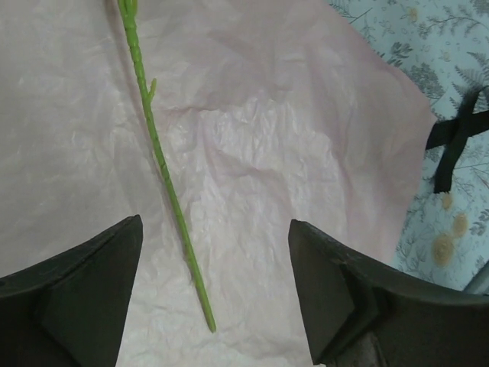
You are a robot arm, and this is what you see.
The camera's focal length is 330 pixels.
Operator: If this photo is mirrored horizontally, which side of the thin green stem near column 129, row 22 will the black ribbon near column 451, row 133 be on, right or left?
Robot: Left
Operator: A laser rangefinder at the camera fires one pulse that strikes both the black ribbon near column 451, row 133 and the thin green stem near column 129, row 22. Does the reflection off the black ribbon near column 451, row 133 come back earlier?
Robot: No
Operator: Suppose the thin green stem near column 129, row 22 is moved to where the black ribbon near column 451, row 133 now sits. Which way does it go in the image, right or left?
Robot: Right
